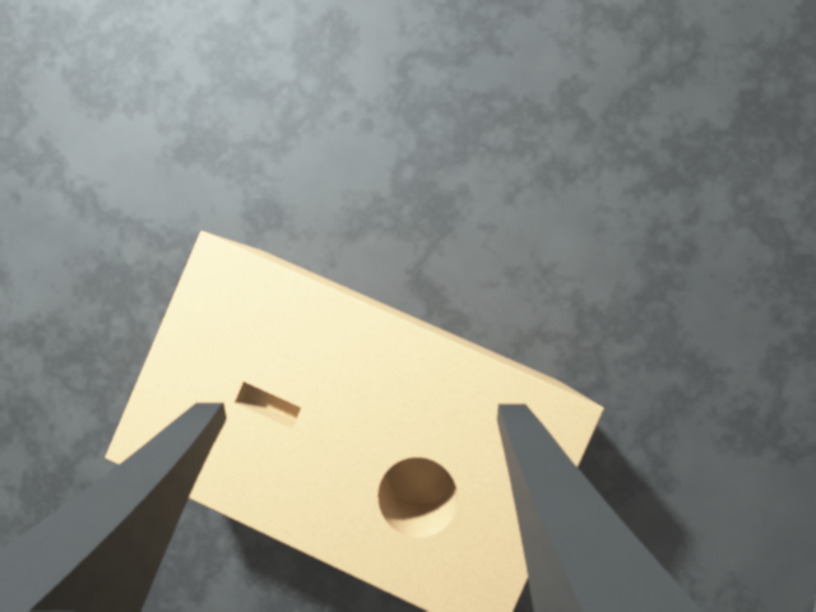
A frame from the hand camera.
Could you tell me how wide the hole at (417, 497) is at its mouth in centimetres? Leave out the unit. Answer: 3.6
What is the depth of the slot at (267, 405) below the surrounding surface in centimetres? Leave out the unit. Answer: 1.2
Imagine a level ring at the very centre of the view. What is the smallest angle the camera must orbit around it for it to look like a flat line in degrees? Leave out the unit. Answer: 87
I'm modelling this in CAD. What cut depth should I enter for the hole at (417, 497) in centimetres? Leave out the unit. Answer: 3.5
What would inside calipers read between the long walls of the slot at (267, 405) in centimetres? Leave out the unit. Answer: 1.1
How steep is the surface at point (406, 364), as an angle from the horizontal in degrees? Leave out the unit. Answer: 0
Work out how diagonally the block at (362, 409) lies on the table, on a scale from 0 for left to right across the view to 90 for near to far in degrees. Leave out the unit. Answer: 24
